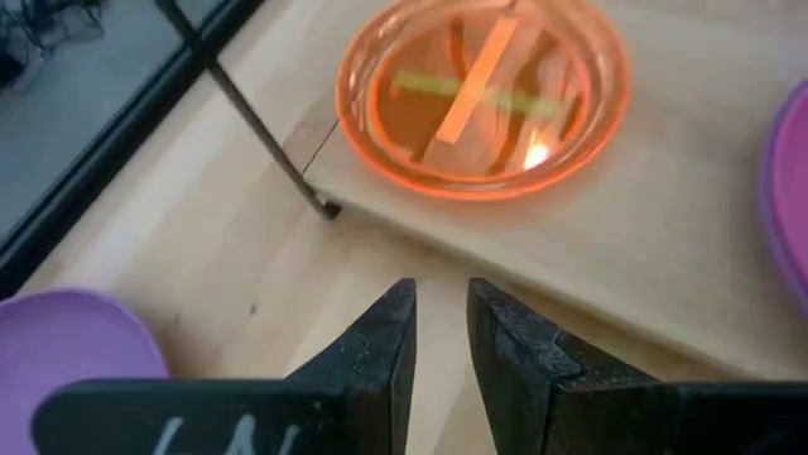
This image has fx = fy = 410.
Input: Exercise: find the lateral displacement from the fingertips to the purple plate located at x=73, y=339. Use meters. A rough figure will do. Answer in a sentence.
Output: The lateral shift required before the jaws line up with the purple plate located at x=73, y=339 is 0.22 m to the left.
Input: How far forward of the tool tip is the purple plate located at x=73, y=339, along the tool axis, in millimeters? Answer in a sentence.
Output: Ignoring sideways offset, the purple plate located at x=73, y=339 is ahead of the fingertips along the approach axis by 119 mm.
